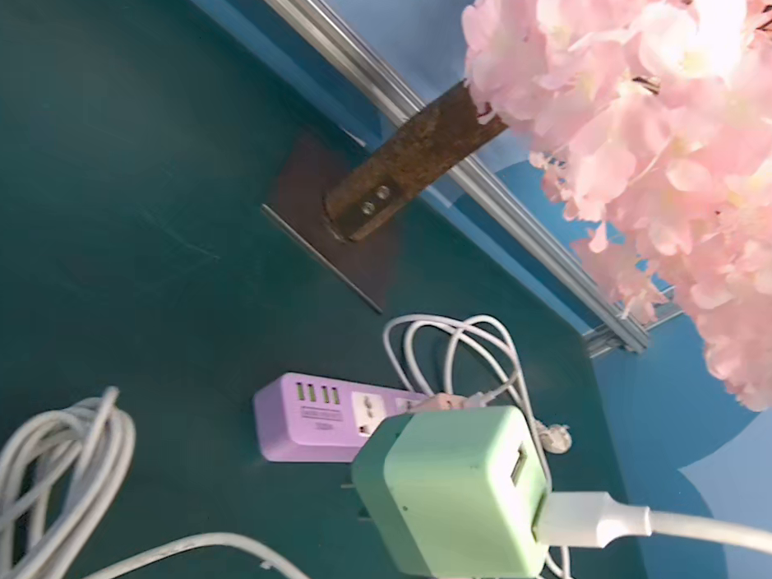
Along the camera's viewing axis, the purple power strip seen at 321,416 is 36.9 centimetres out.
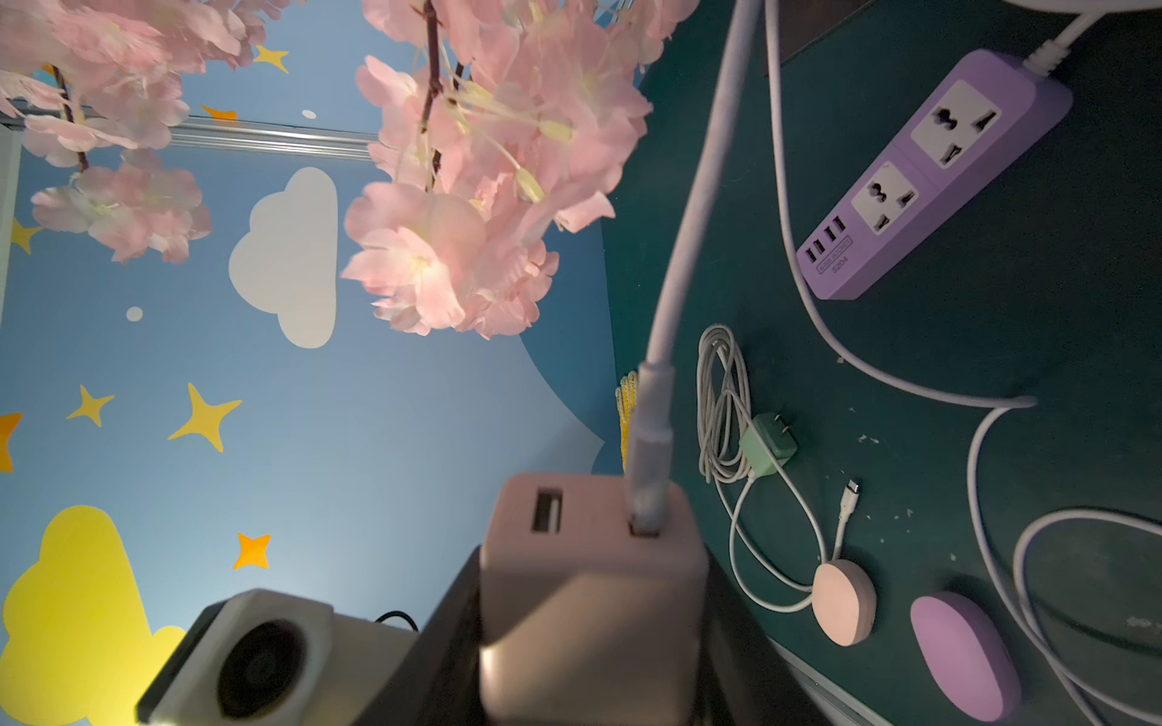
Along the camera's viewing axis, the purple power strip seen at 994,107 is 21.8 centimetres out.
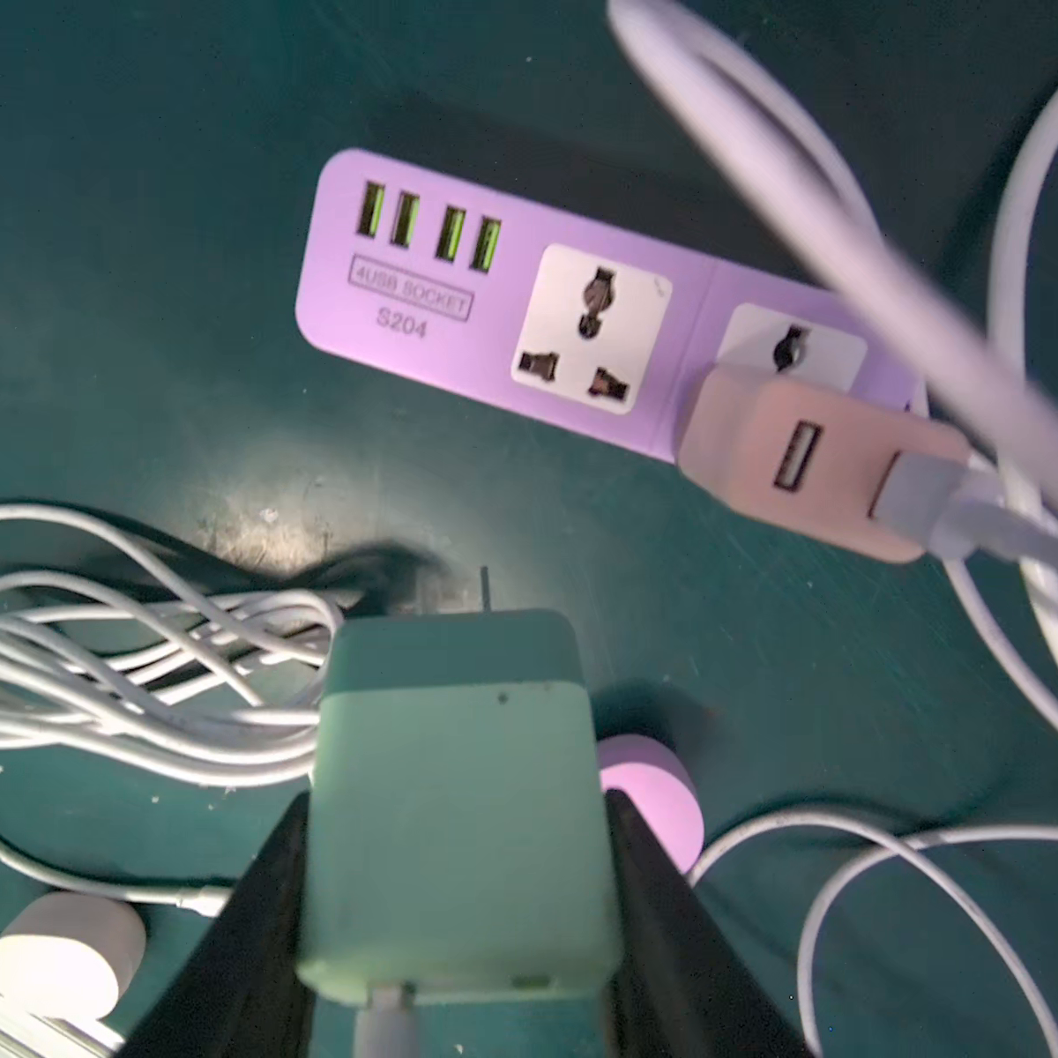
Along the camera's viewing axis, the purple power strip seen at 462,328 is 16.2 centimetres out.
